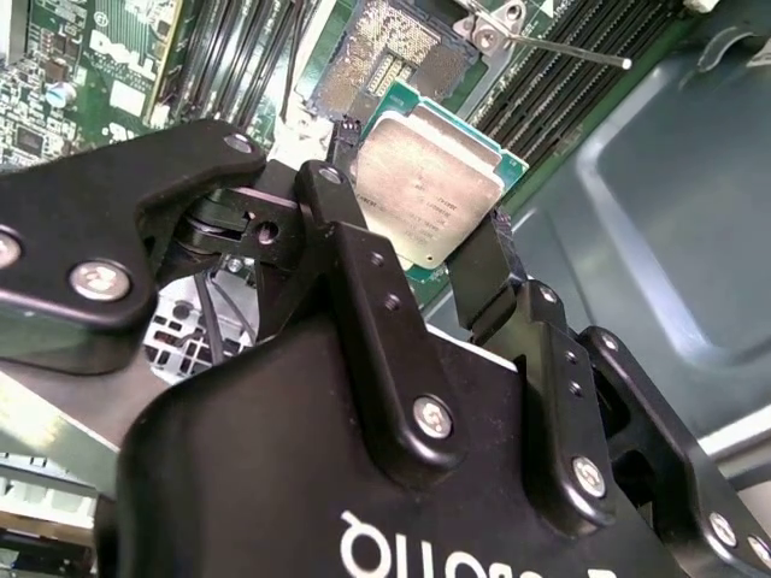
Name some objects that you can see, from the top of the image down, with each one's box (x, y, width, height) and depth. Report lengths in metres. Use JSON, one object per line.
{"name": "black RAM slot", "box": [495, 0, 139, 142], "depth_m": 0.207}
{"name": "green motherboard", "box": [0, 0, 693, 211], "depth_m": 0.203}
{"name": "black RAM slot", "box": [173, 0, 56, 118], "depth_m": 0.184}
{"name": "black RAM slot", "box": [216, 0, 56, 118], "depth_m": 0.189}
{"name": "black RAM slot", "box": [202, 0, 62, 118], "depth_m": 0.191}
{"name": "black RAM slot", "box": [193, 1, 48, 107], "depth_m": 0.197}
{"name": "black RAM slot", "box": [505, 2, 156, 152], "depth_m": 0.206}
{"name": "black RAM slot", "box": [235, 2, 63, 127], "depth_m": 0.196}

